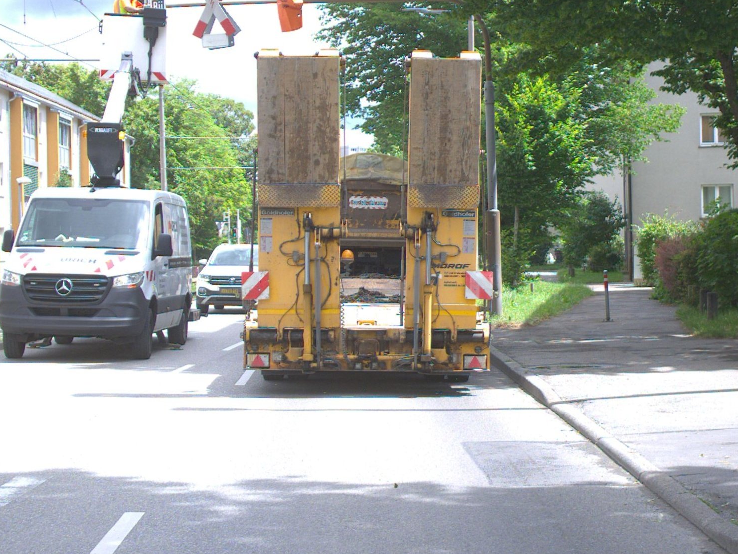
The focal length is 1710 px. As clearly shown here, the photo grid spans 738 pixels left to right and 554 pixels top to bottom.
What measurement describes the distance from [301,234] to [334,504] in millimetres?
7026

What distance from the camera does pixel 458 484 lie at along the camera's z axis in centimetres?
1108

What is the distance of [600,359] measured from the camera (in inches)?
834

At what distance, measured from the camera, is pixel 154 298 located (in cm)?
2201

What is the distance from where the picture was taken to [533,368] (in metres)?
20.0

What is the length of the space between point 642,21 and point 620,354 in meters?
4.71

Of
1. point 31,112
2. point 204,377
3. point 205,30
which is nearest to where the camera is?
point 204,377

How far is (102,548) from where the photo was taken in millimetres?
8810

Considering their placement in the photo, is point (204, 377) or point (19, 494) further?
point (204, 377)

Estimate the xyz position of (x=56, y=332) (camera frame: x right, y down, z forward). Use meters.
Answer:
(-4.11, 0.73, 22.48)

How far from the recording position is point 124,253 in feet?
73.9

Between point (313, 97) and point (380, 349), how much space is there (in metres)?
2.61

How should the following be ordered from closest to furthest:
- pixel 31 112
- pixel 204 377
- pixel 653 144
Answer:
pixel 204 377, pixel 653 144, pixel 31 112

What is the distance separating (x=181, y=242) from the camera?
2320 centimetres

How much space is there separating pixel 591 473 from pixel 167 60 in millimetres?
20040

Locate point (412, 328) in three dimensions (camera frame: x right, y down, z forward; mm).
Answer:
(443, 524, 17316)

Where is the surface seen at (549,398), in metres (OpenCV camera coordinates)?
(1.82, 1.22, 17.25)

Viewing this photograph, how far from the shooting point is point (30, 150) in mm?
72502

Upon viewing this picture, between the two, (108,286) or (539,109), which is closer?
(108,286)

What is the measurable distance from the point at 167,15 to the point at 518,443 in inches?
716

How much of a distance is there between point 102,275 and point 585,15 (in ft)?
24.3

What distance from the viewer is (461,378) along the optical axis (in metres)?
18.5

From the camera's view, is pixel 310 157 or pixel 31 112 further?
pixel 31 112
